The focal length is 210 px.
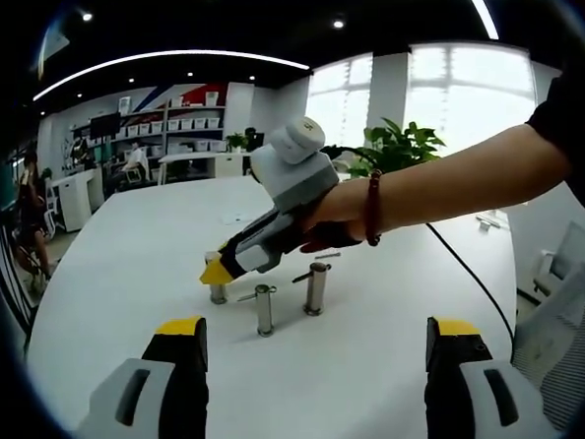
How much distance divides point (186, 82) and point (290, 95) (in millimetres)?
2789

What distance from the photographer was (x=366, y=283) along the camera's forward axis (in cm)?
29.2

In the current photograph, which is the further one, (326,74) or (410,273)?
(326,74)

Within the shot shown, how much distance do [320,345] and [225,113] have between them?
219.58 inches

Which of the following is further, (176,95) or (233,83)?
(233,83)

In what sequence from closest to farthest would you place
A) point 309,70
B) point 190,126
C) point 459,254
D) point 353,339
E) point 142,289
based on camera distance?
point 353,339
point 142,289
point 459,254
point 309,70
point 190,126

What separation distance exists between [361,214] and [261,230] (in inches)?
3.84

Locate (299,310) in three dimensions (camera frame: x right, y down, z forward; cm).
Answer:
(0.8, 11.1, 23.8)

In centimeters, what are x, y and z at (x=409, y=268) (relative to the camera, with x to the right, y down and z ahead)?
(21.3, 8.9, 33.2)

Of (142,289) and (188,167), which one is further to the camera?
(188,167)

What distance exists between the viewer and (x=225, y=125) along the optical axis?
15.608ft

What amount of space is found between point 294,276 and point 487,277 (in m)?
0.414

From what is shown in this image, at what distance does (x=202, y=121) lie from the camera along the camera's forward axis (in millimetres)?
4381

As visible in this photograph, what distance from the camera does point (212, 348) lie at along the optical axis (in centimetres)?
17.2

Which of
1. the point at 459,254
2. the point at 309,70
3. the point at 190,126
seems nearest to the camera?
the point at 459,254

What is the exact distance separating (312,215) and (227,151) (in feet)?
11.879

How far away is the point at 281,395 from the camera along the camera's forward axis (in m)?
0.132

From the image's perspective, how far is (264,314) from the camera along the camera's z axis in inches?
7.40

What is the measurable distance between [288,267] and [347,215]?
17.5cm

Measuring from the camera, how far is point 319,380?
14.8 cm

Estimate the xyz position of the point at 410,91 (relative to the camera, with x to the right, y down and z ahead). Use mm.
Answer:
(1484, -1724, 2026)

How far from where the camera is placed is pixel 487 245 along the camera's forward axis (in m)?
0.440

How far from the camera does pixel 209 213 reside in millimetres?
532
